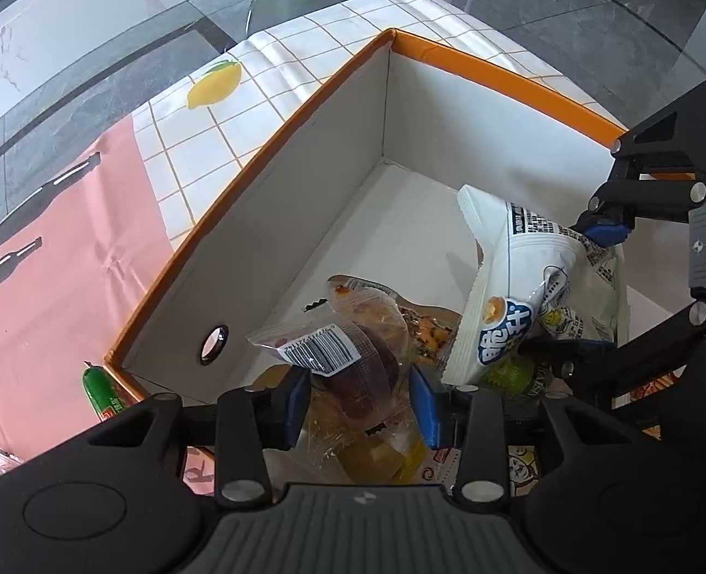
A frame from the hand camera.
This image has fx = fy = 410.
Guess how far the spot at pixel (x=587, y=323) is from the lens. (in cm) Just the number. 15.3
Judging from the image, how far is the spot at pixel (x=694, y=248) from the spot at pixel (x=486, y=76)? (in cm) Just the number. 13.7
Is the spot at pixel (x=25, y=331) further back in the scene than the spot at pixel (x=694, y=248)? yes
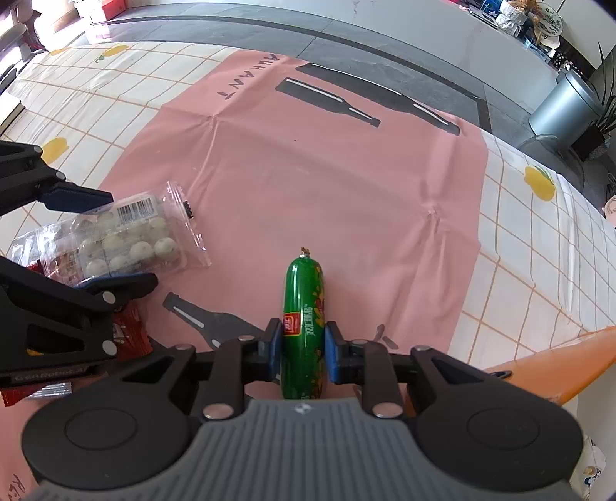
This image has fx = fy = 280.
Guess how far the spot at pixel (x=173, y=218) is from the lens. (in cm) Just the number. 18.0
Judging from the image, how far is the spot at pixel (x=173, y=218) from the spot at pixel (x=534, y=161)? (in cm) Just the number. 40.2
Is the spot at pixel (x=433, y=180) further back in the scene than the spot at pixel (x=534, y=161)? no
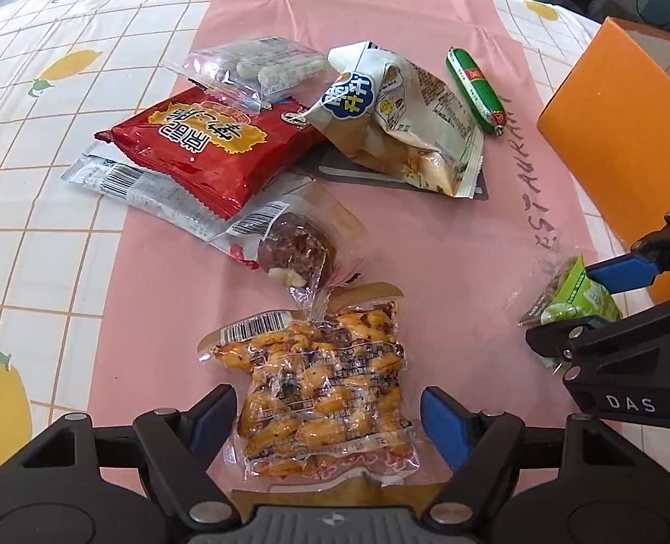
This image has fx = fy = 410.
Guess how far the spot at pixel (x=507, y=325) is from the lens. (in cm) Just the number. 20.0
Judging from the image, how far is the spot at pixel (x=259, y=364) from the spot at pixel (x=645, y=132)? (in cm) Just the number. 26.0
Is the spot at pixel (x=550, y=138) further back in the scene than the spot at pixel (x=645, y=132)? yes
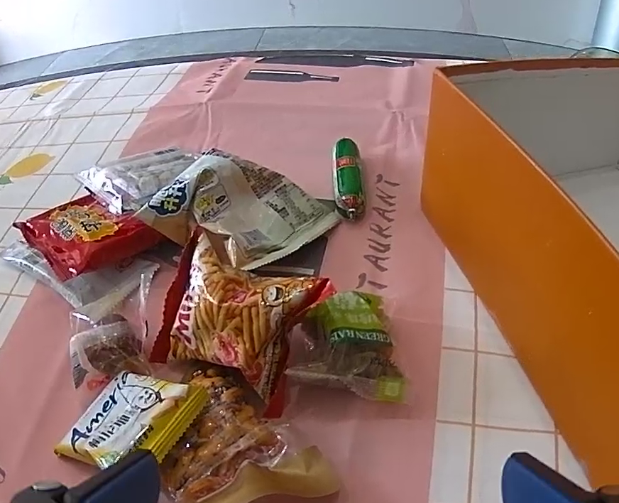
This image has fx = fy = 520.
Guess how far the spot at pixel (x=497, y=415) is from the lens. (in cm) Just the number. 26.7
Judging from the image, how far is the spot at pixel (x=552, y=398) from the spot at pixel (x=307, y=295)? (in cm) Just the number. 14.4
Is the spot at pixel (x=307, y=295) further back in the scene than the spot at pixel (x=232, y=168)? no
